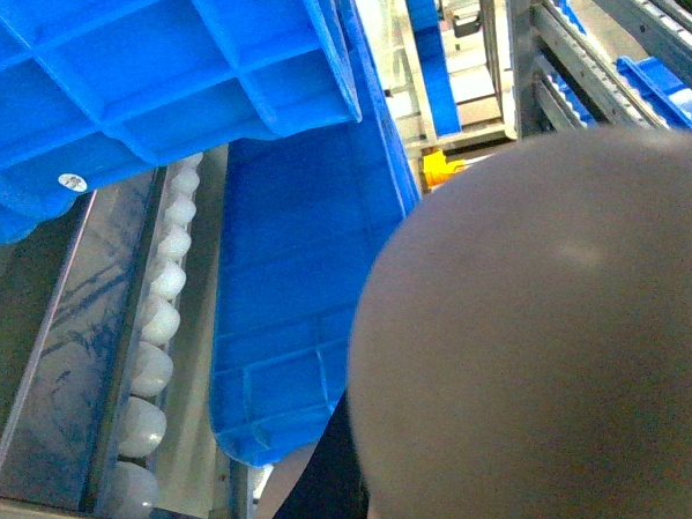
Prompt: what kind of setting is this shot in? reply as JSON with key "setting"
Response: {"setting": "industrial or warehouse-style racking"}

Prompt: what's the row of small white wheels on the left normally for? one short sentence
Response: They let containers roll or slide easily along the track.

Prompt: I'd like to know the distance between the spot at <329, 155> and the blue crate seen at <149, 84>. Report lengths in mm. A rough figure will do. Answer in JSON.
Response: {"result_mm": 271}

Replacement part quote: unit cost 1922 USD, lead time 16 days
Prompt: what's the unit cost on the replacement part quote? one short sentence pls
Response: The unit cost is 1922 USD.

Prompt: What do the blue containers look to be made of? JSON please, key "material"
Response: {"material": "plastic"}

